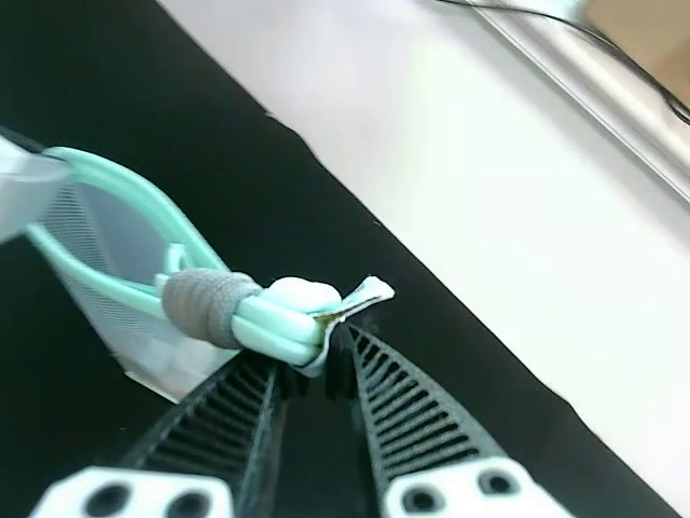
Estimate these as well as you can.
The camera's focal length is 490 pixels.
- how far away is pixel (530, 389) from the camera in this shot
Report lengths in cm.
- roughly 50.5 centimeters
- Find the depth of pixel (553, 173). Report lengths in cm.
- roughly 39.3 centimeters
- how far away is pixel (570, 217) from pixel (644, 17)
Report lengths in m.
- roughly 0.158 meters
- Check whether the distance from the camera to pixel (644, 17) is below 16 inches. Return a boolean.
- true
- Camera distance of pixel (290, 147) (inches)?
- roughly 20.7 inches
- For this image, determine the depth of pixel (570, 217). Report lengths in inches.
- roughly 16.0 inches
